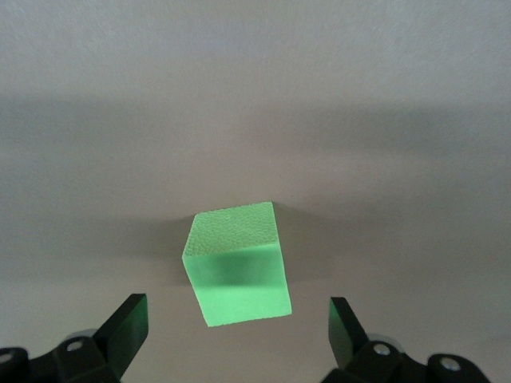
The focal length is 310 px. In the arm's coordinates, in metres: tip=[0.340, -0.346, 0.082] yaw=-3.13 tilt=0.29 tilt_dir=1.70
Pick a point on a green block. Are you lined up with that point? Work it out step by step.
Green block: at (233, 262)
Going straight down, the gripper lands at: (239, 276)
Gap right in the picture ≈ -0.004 m
Gap up in the picture ≈ 0.009 m
Picture right, in the arm's axes = (cos(yaw), sin(yaw)) = (cos(-3.13), sin(-3.13)) = (-1.000, -0.012)
Picture up, in the arm's axes = (-sin(yaw), cos(yaw)) = (0.012, -1.000)
Move = gap right * picture right + gap up * picture up = -0.004 * (-1.000, -0.012) + 0.009 * (0.012, -1.000) = (0.004, -0.009) m
New position = tip + move = (0.340, -0.346) + (0.004, -0.009) = (0.344, -0.355) m
Length of the move = sqrt(0.004^2 + (-0.009)^2) = 0.010 m
Lined up (within 0.02 m)? 0.010 < 0.02, so yes
